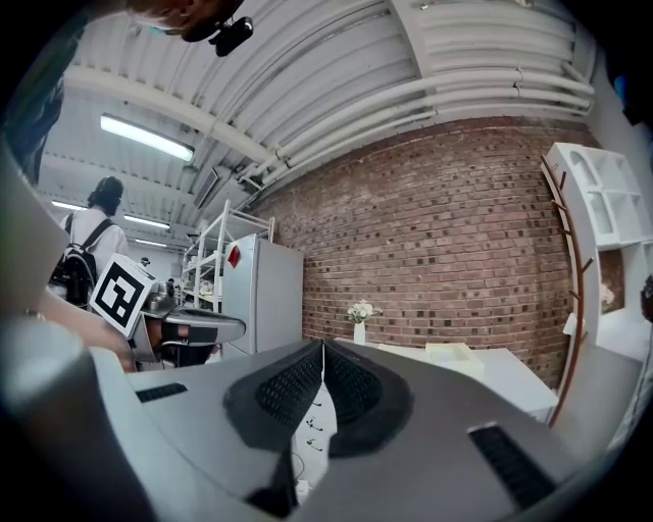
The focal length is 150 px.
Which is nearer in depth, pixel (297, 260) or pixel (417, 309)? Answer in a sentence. Between pixel (297, 260) and pixel (417, 309), the one closer to the camera is pixel (417, 309).
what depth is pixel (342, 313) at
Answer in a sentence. The range from the camera to pixel (342, 313) is 119.5 centimeters.
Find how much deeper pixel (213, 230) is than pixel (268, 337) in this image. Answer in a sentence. From the camera, pixel (213, 230) is more distant than pixel (268, 337) by 66.0 centimeters.
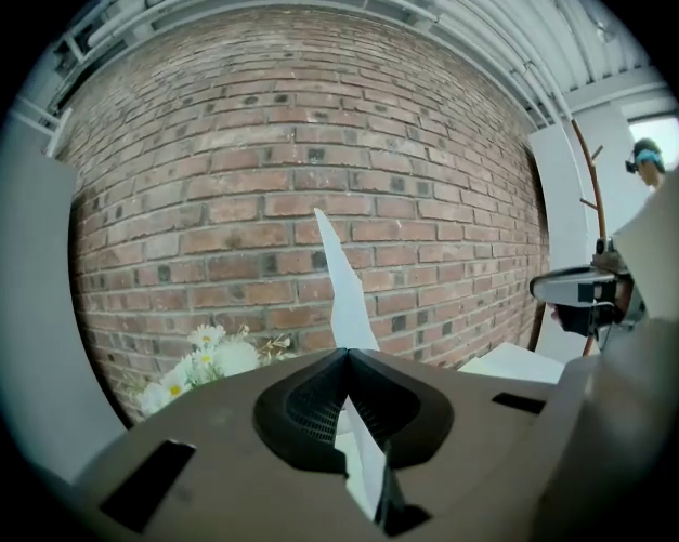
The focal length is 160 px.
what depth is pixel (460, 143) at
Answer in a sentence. The range from the camera to pixel (460, 143) is 40.2 centimeters.
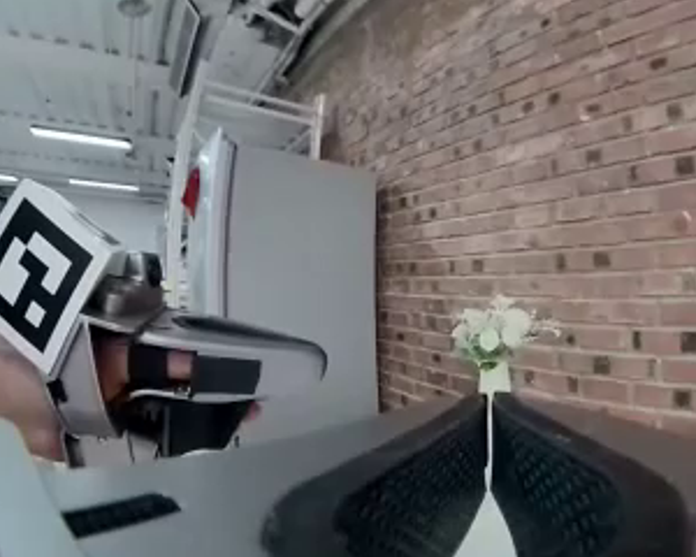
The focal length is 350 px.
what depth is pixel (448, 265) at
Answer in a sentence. The range from the camera to pixel (448, 265) is 100.4 centimeters.
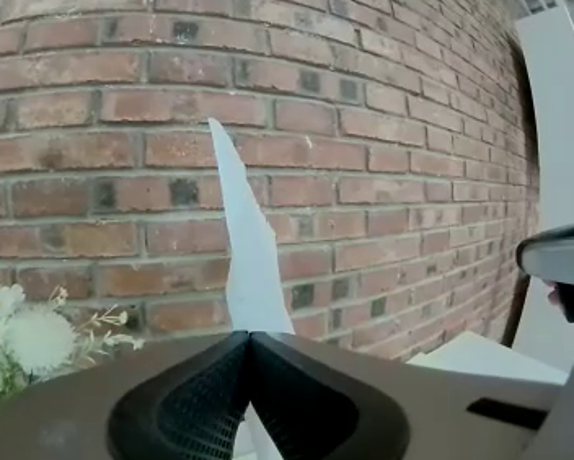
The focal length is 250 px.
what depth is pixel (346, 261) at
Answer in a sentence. The range from the camera to pixel (346, 261) is 43.7 centimeters.
